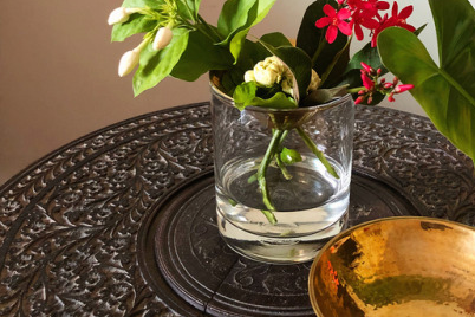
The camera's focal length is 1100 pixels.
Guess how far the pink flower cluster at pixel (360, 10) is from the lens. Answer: It's about 644 millimetres away.
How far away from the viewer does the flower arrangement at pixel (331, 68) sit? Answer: It's about 692 millimetres away.
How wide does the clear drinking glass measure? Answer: Best guess: 83 millimetres.
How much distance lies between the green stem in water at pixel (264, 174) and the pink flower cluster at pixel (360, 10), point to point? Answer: Straight line: 124 millimetres.
